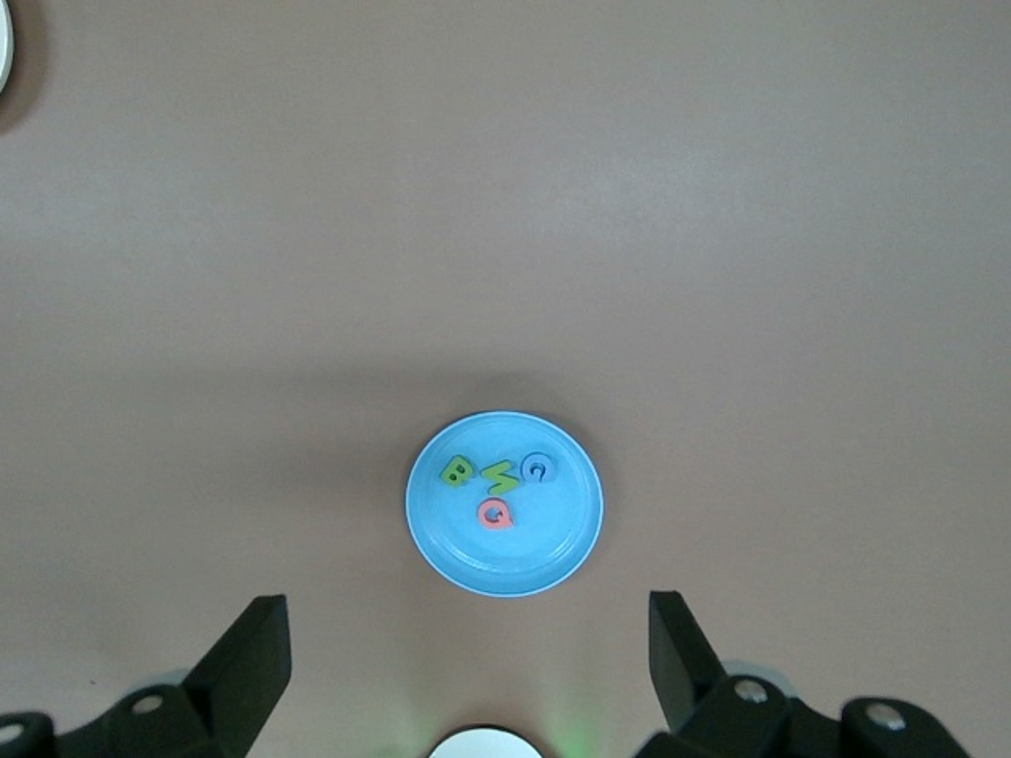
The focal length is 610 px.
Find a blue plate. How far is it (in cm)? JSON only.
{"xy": [503, 488], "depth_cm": 62.4}
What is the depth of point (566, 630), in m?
0.658
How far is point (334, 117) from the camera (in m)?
0.578
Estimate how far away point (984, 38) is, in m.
0.537
